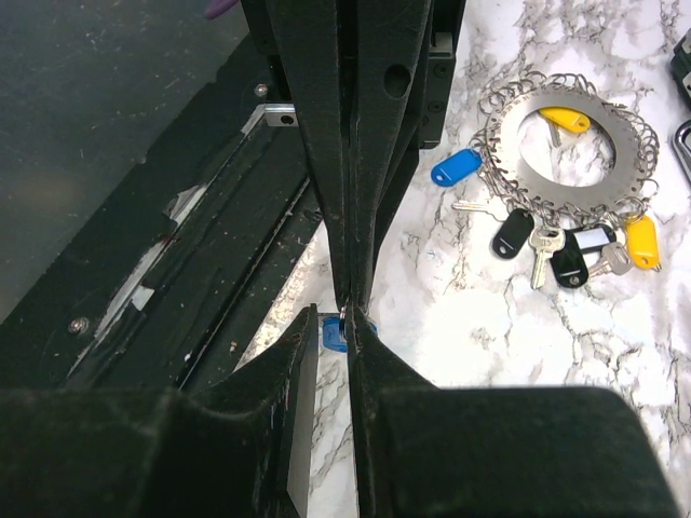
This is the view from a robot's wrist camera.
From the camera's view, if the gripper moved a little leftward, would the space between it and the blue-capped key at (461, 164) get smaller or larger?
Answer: Larger
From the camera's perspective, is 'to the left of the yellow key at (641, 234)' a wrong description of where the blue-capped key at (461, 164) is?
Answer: No
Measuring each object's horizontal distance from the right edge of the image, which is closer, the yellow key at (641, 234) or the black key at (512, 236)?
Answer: The yellow key
